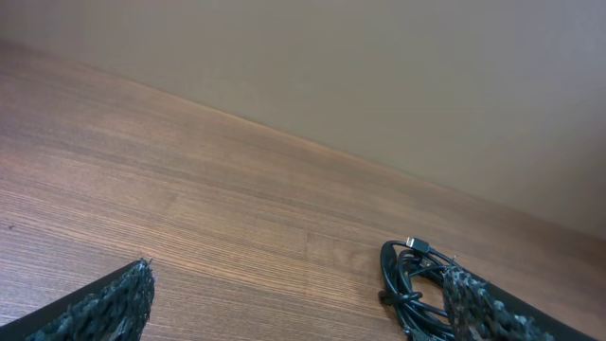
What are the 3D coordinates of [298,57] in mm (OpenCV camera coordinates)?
(-9, -206, 554)

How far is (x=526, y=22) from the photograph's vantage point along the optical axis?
0.531 meters

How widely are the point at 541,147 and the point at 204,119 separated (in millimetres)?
697

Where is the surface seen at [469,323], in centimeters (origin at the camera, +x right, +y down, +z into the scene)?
(4.6, 4.2, 8.4)

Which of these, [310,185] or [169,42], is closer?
[310,185]

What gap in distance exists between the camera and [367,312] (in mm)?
317

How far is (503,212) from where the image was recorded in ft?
2.277

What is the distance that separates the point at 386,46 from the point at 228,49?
0.926ft

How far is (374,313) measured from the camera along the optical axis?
31.9cm

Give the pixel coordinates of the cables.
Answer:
[406,282]

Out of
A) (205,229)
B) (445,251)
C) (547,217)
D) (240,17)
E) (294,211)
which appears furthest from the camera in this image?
(547,217)

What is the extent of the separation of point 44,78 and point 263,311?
489mm

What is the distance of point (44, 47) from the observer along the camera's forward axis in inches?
20.99

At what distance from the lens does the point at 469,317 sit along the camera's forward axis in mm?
84

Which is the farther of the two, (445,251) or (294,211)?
(445,251)

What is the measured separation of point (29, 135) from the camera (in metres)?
0.352

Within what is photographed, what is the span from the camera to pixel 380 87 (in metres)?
0.584

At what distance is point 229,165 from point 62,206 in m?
0.206
